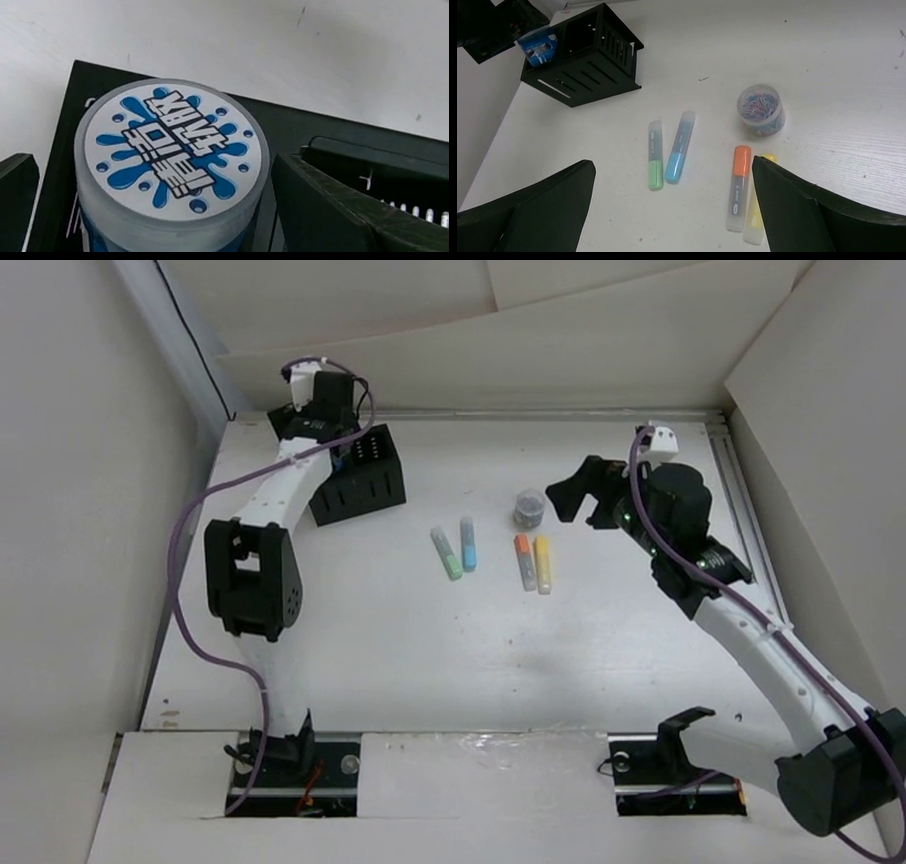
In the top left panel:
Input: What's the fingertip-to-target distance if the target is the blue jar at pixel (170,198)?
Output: Something like 2.2 centimeters.
